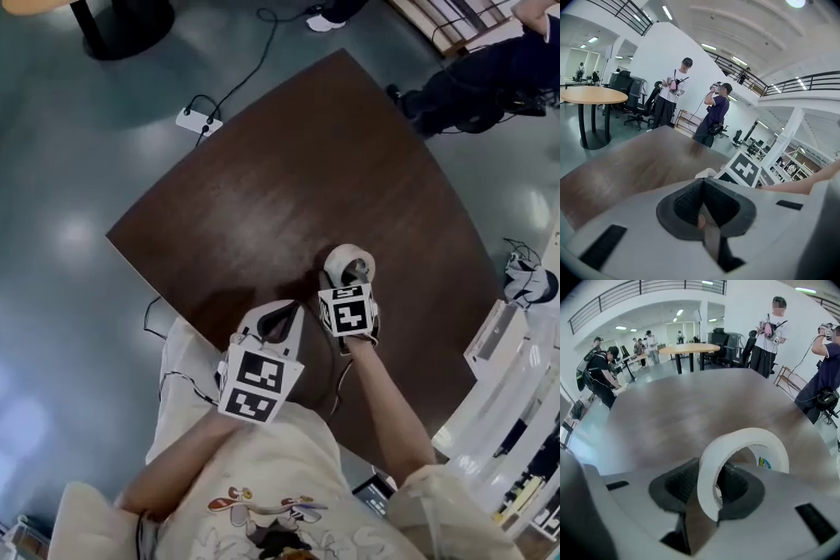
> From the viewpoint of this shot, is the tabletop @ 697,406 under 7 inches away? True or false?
false
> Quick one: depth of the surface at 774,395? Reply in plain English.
Looks like 11.6 inches.
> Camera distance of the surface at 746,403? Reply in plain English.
About 10.4 inches.
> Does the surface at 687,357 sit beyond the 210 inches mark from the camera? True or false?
false
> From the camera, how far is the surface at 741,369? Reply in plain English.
The depth is 17.3 inches.
